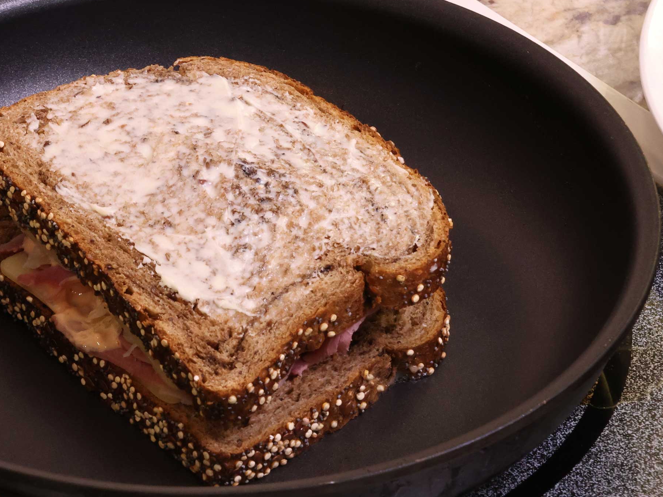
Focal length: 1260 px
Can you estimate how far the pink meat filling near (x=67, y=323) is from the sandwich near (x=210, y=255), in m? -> 0.049 meters
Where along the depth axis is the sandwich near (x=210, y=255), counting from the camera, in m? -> 0.362 meters
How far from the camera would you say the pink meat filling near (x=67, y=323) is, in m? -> 0.375 meters
